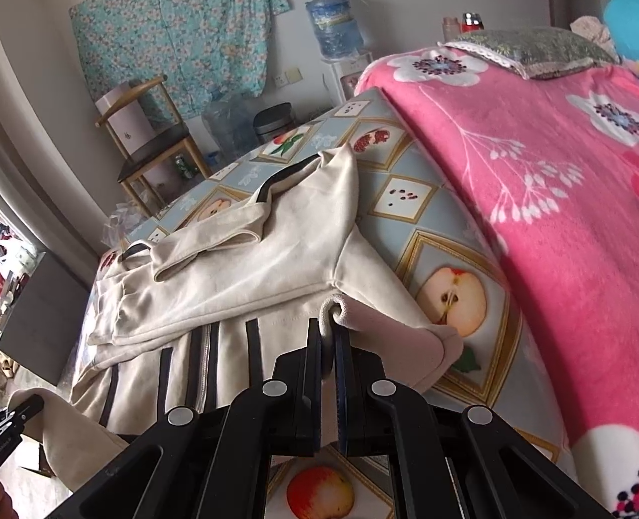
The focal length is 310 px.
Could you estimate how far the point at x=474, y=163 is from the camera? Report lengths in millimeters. Approx. 343 millimeters.
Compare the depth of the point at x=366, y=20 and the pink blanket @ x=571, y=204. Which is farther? The point at x=366, y=20.
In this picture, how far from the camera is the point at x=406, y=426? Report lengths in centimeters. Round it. Approx. 6 centimeters.
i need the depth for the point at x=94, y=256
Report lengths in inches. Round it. Approx. 59 inches.
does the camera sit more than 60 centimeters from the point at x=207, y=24 Yes.
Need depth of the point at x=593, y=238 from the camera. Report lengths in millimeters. Approx. 206 millimeters.
